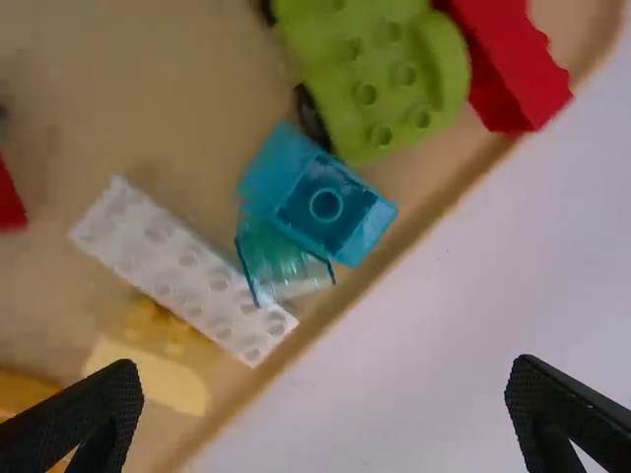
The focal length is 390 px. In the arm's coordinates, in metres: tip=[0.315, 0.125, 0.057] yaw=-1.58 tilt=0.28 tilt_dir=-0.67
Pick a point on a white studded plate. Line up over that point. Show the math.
White studded plate: at (134, 236)
Where the gripper would land: (298, 289)
Offset right in the picture: about -0.065 m
Offset up in the picture: about 0.021 m
Picture right, in the arm's axes = (cos(yaw), sin(yaw)) = (cos(-1.58), sin(-1.58)) = (-0.009, -1.000)
Picture up, in the arm's axes = (-sin(yaw), cos(yaw)) = (1.000, -0.009)
Move = offset right * picture right + offset up * picture up = -0.065 * (-0.009, -1.000) + 0.021 * (1.000, -0.009) = (0.022, 0.065) m
Target = tip + move = (0.315, 0.125) + (0.022, 0.065) = (0.337, 0.190) m
Length of the move = sqrt(0.022^2 + 0.065^2) = 0.069 m
Lined up to begin with (within 0.02 m)? 0.069 >= 0.02, so no
